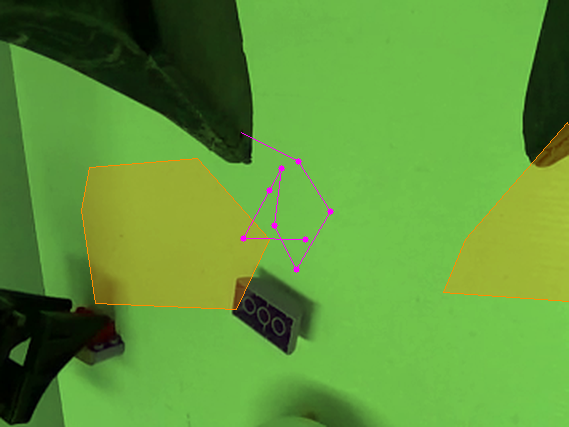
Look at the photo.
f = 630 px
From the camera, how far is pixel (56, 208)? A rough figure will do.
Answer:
72 cm
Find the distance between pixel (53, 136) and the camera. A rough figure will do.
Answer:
70 cm
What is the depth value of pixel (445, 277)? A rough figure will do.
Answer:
37 cm
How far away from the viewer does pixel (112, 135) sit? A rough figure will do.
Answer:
61 cm
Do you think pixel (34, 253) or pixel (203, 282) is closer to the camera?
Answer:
pixel (203, 282)
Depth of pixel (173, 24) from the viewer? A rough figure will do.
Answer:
9 cm
